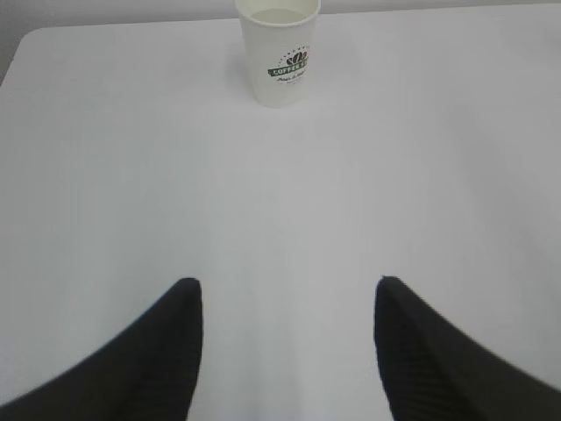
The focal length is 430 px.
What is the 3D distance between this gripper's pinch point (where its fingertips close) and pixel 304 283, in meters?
0.252

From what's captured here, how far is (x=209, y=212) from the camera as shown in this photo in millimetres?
413

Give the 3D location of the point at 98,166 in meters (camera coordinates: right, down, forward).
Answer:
(-0.188, -0.031, 0.449)

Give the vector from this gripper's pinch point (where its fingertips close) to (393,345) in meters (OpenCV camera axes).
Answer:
(0.024, 0.004, -0.017)

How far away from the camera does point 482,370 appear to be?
74 mm

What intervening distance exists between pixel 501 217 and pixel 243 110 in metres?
0.295

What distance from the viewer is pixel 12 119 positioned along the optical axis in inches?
19.30

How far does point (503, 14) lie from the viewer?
63.0 cm

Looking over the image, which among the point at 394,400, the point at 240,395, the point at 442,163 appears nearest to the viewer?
the point at 394,400

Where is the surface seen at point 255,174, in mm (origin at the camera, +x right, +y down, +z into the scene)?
(-26, -22, 443)

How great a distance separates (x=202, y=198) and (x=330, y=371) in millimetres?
199

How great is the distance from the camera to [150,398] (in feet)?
0.260

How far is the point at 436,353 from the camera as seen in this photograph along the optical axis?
3.17 inches

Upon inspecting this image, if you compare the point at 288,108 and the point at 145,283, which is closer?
the point at 145,283

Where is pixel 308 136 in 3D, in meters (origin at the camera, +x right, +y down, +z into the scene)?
(0.031, -0.067, 0.478)

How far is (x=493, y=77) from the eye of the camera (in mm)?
541

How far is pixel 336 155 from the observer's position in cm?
46.1

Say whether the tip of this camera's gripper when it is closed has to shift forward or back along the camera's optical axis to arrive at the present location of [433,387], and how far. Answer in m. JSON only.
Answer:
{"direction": "back", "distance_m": 0.041}

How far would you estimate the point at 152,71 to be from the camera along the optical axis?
1.793 ft

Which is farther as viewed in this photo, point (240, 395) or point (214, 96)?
point (214, 96)

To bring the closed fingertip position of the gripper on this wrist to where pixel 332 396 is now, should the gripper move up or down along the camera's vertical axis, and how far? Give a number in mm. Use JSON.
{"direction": "down", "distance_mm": 114}

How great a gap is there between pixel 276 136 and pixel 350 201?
116mm

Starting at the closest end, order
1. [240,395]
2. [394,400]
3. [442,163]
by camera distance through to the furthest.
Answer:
[394,400] < [240,395] < [442,163]

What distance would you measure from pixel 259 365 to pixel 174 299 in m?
0.247

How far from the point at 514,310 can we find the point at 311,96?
1.017 feet

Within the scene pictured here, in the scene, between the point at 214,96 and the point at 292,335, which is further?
the point at 214,96

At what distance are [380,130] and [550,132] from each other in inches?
7.34
